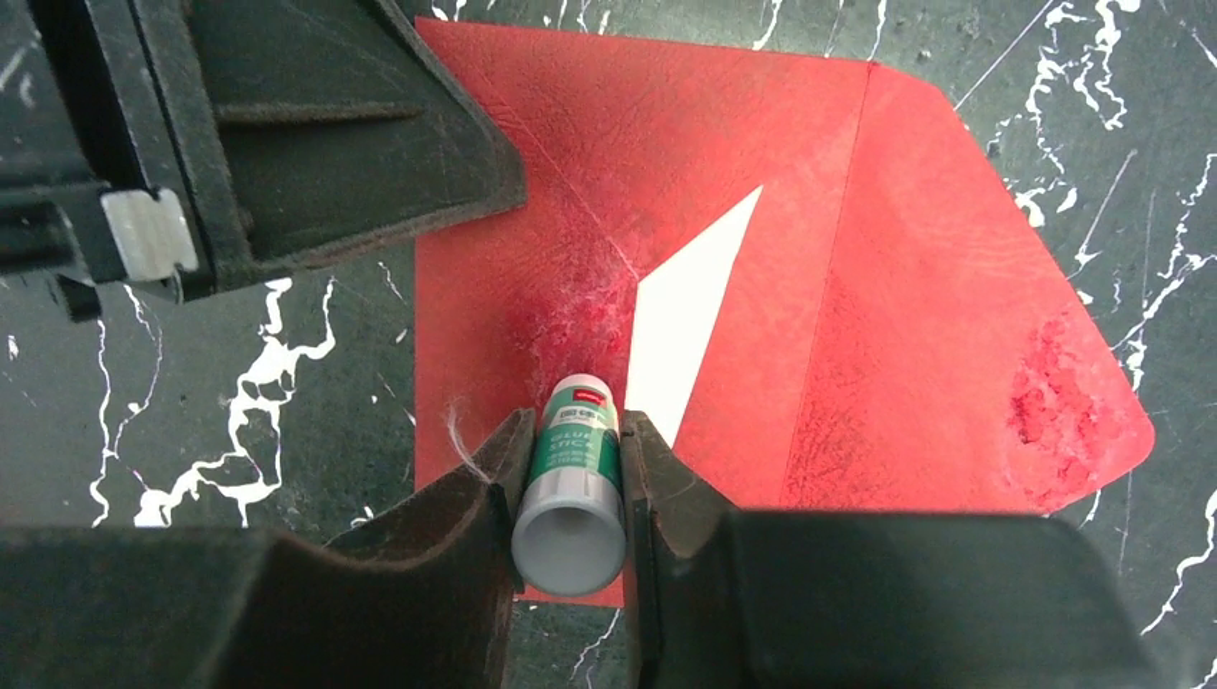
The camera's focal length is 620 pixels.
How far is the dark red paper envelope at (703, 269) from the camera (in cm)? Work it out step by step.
True size ≈ 17.3 cm
Opposite edges: (418, 252), (1074, 293)
Apparent size = sqrt((1074 - 418)^2 + (293 - 252)^2) = 657 px
Distance = focal length * true size / apparent size = 620 * 17.3 / 657 = 16.3 cm
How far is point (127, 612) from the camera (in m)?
0.03
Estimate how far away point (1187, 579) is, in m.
0.19
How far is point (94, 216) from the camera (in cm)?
6.2
